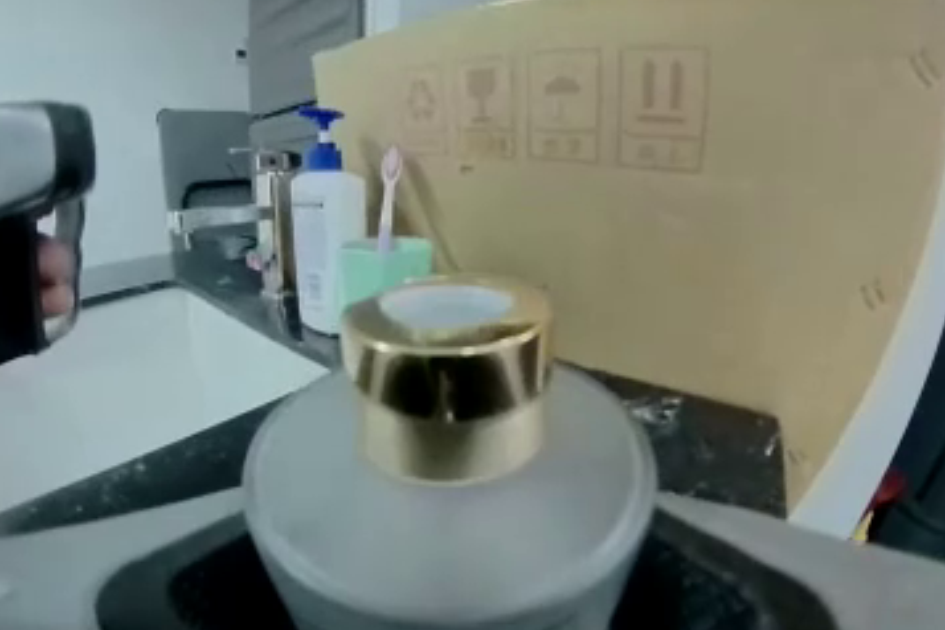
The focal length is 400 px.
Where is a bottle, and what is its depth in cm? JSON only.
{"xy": [326, 194], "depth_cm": 32.5}
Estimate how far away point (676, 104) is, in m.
0.198
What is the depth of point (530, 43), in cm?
23.4
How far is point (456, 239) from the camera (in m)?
0.337
